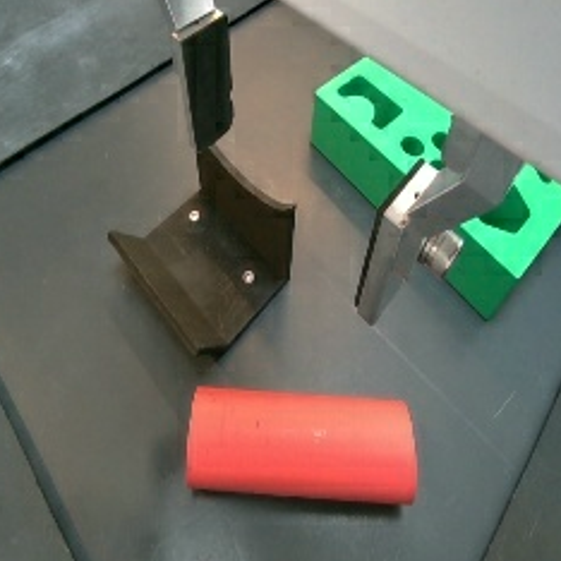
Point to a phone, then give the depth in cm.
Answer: not in view
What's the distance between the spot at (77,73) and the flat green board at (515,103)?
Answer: no flat green board visible
Locate any fixture with one point.
Answer: (209,255)
